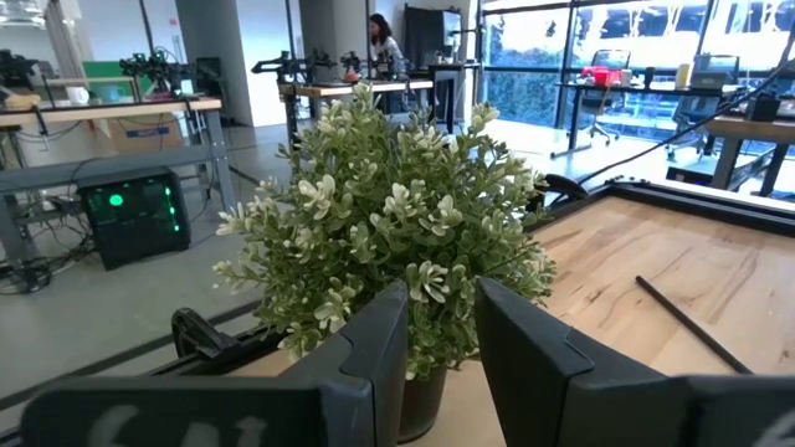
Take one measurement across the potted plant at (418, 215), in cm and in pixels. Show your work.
True size ~ 15.3 cm
Endpoints: (281, 332), (503, 145)
Size in the image = sqrt((503 - 281)**2 + (332 - 145)**2) = 290 px
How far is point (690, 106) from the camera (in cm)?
357.9
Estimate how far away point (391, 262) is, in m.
0.196
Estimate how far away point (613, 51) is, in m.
3.953
